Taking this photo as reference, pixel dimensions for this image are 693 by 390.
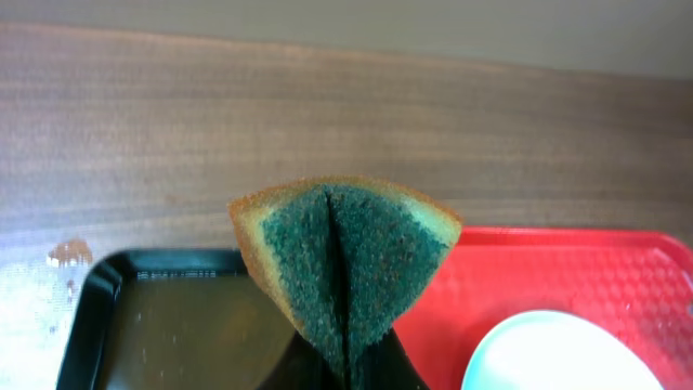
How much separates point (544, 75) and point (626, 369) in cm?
40.4

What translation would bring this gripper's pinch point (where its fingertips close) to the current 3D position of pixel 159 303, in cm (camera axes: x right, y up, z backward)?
(-14.3, -4.9, -17.1)

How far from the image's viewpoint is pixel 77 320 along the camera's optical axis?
0.225 metres

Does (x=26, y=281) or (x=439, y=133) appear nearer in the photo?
(x=26, y=281)

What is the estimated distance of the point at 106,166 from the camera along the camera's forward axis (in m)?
0.316

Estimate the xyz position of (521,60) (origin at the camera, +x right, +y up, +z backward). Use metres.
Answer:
(0.260, 0.204, -0.524)

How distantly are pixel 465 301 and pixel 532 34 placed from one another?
0.388 metres

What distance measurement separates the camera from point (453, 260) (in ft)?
1.111

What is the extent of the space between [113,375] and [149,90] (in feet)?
0.886

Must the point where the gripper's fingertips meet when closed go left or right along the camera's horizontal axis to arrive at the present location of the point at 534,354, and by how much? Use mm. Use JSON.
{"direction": "right", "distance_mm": 163}

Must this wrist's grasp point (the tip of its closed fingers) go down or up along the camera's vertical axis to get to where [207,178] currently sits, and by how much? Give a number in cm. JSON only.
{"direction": "up", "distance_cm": 5.0}

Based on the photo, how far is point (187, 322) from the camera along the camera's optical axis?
0.868 ft

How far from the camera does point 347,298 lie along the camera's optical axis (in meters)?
0.076

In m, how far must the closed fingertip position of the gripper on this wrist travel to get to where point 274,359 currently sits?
0.199

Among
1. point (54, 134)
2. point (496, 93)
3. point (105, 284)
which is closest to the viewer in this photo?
point (105, 284)

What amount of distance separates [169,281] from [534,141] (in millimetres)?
442

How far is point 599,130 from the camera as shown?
19.37 inches

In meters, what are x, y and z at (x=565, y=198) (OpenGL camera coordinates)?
(0.258, -0.004, -0.414)

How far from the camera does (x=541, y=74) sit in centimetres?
52.9

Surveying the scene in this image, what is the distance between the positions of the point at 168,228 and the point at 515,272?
1.075 ft

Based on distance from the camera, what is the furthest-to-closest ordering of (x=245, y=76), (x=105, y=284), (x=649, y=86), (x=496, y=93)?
(x=649, y=86)
(x=496, y=93)
(x=245, y=76)
(x=105, y=284)

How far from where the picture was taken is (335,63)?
44.5 cm

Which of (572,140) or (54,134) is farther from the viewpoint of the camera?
(572,140)

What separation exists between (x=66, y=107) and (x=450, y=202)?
1.296 feet

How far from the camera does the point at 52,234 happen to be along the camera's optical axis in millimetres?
278

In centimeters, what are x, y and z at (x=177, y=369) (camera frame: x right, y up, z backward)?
(-12.2, -12.4, -24.8)

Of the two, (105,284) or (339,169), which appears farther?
(339,169)
